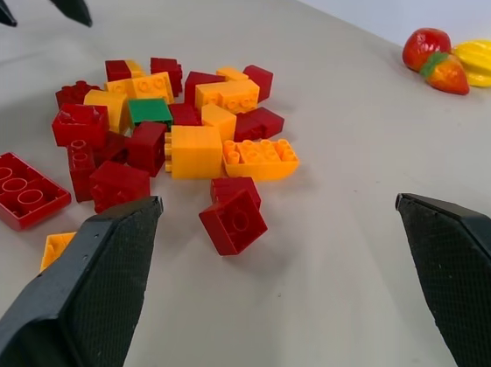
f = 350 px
Let me know the depth of the green block. Reply in plain English.
=> The green block appears at a camera distance of 28.2 cm.
If you measured the toy fruit with a tape, what would you get along its longest side? Reply in plain English.
=> Tip to tip, the toy fruit measures about 7.9 cm.
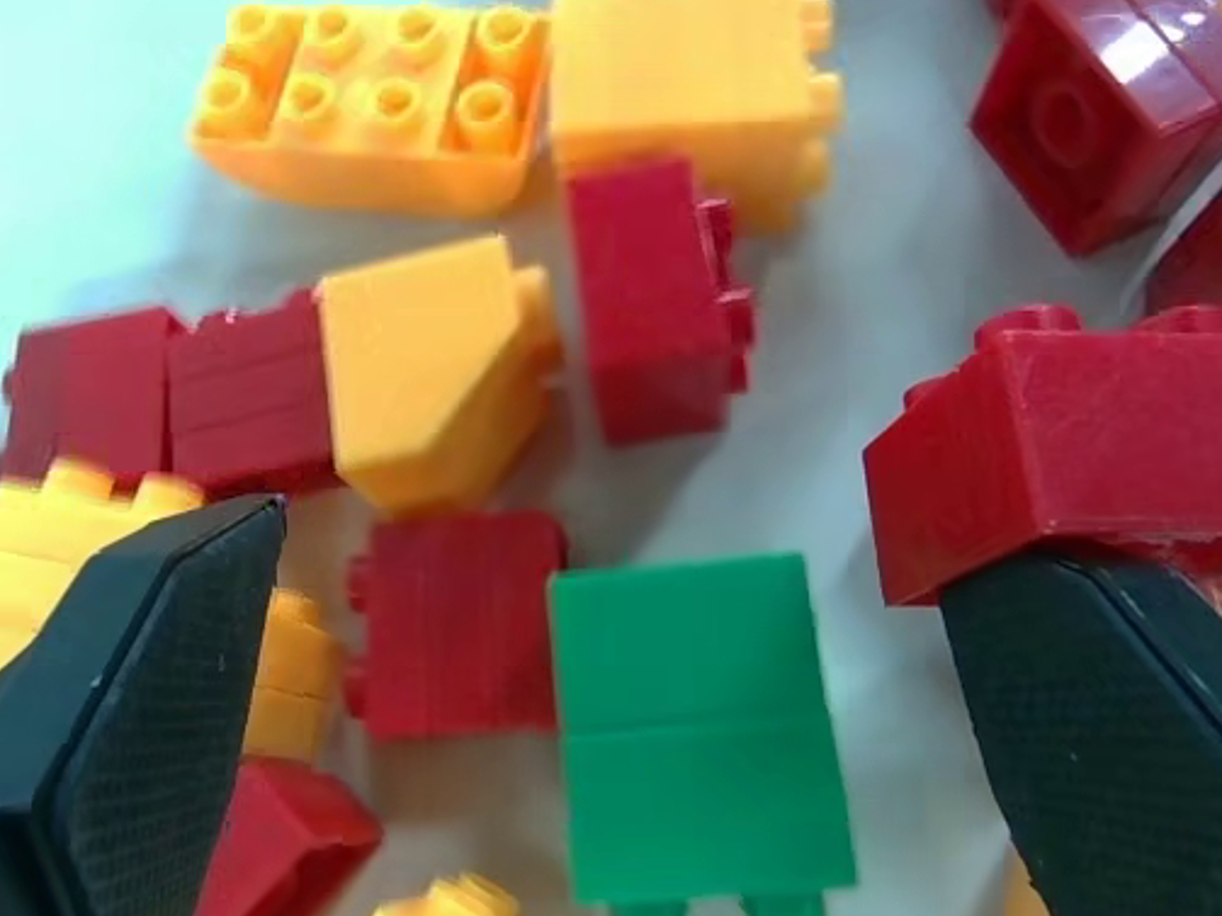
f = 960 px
Let me know the depth of the green block. Reply in plain English.
=> The green block appears at a camera distance of 10.4 cm.
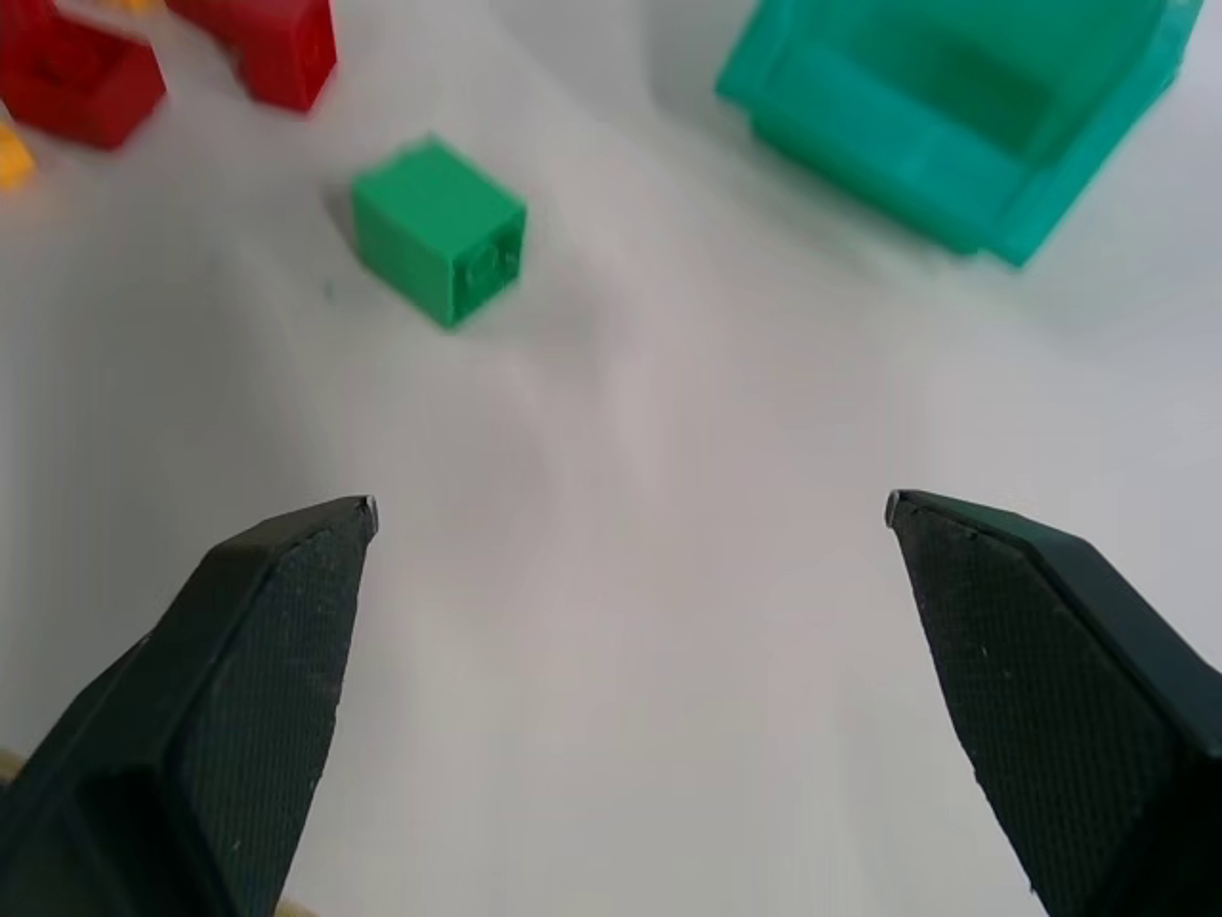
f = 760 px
Let me know the depth of the block. Reply in plain English.
=> The block appears at a camera distance of 20.1 cm.
